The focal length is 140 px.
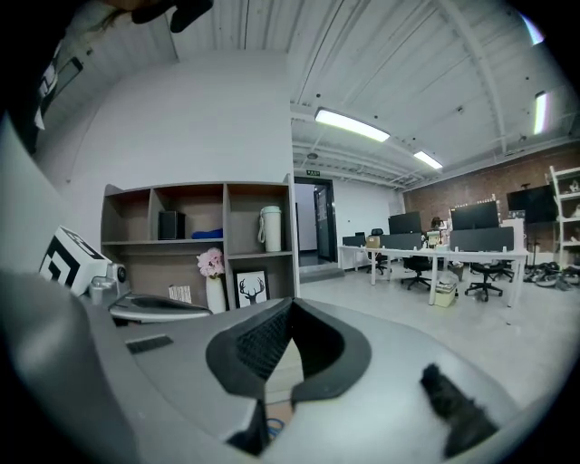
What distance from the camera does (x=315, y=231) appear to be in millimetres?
4136

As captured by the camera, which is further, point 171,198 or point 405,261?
point 405,261

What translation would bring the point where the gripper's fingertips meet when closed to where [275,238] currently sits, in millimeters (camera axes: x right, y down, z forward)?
(-66, -26, 454)

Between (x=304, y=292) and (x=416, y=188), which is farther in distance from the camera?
(x=416, y=188)

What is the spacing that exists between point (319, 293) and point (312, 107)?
303.5 centimetres

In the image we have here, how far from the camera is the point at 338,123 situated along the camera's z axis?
1.408m

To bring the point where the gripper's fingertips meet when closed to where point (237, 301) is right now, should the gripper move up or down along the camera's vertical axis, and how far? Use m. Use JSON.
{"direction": "down", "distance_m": 0.248}

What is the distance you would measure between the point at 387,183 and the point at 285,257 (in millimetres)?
4592

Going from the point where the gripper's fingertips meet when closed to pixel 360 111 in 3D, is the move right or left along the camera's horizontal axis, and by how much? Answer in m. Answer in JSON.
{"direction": "right", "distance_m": 1.021}

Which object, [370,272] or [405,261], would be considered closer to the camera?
[405,261]

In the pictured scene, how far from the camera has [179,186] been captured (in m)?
0.415

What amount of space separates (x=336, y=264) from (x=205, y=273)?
136.80 inches

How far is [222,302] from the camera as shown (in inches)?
19.24

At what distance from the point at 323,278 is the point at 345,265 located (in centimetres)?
83.8

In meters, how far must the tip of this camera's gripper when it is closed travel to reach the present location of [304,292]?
2.608

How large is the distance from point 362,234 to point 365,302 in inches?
61.76

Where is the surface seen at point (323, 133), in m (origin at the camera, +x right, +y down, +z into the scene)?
(0.489, -1.634, 1.955)

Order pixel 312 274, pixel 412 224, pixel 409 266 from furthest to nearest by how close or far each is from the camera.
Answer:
pixel 312 274
pixel 409 266
pixel 412 224

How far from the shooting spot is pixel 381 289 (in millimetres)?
2152

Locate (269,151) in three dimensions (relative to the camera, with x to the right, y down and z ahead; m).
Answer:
(-0.125, -0.421, 0.649)

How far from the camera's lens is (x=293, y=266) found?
521 mm

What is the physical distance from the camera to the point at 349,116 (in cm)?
130.3

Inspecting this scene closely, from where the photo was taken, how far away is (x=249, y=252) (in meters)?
0.595

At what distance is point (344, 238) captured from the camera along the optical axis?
3.319 m

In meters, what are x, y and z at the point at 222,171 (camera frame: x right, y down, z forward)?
(-0.338, -0.288, 0.578)

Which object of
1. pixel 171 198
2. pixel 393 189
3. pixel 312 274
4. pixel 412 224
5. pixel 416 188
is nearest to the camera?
pixel 171 198

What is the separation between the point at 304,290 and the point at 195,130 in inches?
107.25
